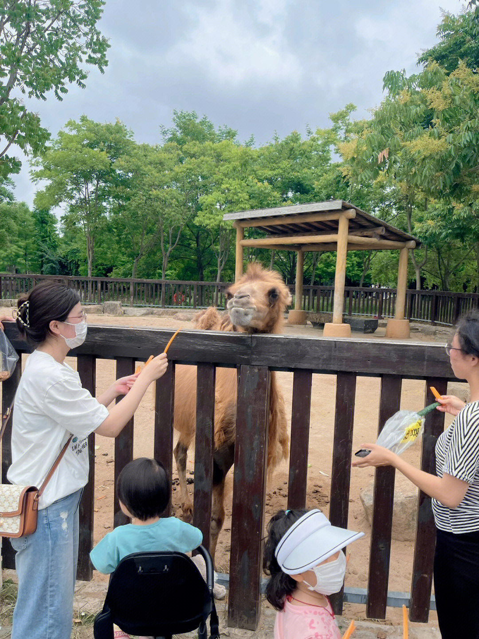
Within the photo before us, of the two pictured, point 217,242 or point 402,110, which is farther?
point 217,242

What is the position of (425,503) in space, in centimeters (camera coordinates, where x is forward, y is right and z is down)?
(212, 84, 83)

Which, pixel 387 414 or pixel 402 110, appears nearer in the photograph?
pixel 387 414

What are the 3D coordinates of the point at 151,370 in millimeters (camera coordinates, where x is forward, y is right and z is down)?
(1809, -339, 195)

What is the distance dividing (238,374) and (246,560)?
864 mm

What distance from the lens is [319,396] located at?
26.3 feet

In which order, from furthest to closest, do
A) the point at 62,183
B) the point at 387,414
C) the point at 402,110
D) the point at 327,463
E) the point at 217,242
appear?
the point at 217,242 > the point at 62,183 > the point at 402,110 > the point at 327,463 > the point at 387,414

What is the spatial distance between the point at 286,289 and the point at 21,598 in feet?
8.69

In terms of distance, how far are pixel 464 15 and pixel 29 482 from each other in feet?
72.2

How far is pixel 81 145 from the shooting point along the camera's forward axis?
2386cm

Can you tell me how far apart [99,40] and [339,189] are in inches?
572

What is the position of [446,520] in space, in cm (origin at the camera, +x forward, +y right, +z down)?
(162, 71, 69)

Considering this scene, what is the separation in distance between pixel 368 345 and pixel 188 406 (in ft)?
6.30

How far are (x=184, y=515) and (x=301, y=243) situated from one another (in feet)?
43.6

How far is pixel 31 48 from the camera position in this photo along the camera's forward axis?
1058 cm

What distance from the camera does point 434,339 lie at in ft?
50.3

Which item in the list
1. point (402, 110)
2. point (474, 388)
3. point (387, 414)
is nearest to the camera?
point (474, 388)

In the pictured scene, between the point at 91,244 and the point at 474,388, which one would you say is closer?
the point at 474,388

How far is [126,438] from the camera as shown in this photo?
2.35 m

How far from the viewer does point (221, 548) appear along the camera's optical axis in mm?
3543

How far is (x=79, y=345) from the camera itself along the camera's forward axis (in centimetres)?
204

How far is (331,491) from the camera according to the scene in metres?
2.21

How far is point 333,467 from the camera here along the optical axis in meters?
2.21
